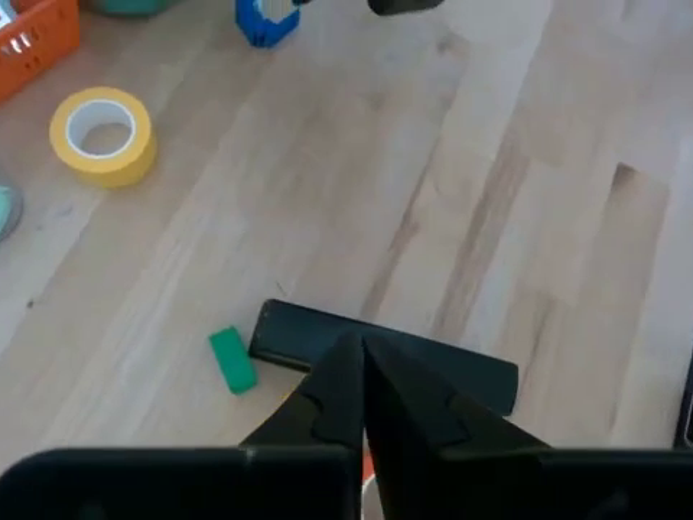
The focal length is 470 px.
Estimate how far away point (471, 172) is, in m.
0.351
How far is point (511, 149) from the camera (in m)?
0.361
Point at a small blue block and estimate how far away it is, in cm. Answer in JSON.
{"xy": [263, 31], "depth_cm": 34.2}
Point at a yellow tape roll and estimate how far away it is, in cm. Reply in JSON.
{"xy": [100, 106], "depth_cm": 30.5}
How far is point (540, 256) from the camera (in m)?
0.340
